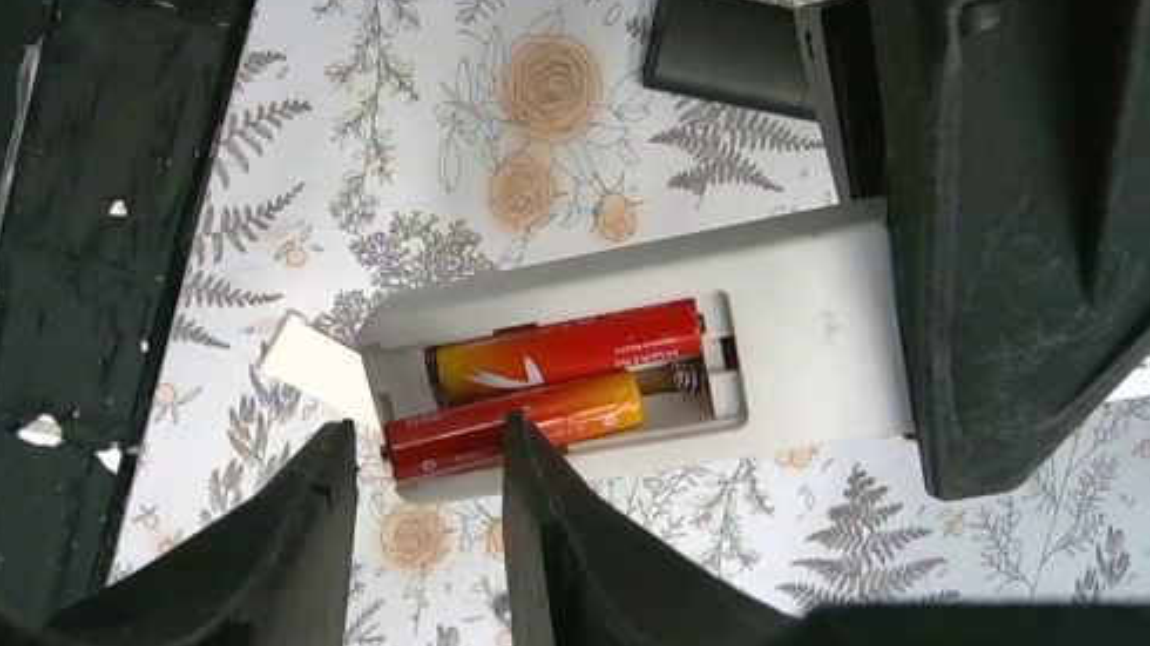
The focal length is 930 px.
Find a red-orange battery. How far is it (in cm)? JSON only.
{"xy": [580, 348], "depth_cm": 14.8}
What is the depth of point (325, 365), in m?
0.36
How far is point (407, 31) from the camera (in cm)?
34.0
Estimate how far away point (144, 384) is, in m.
0.35
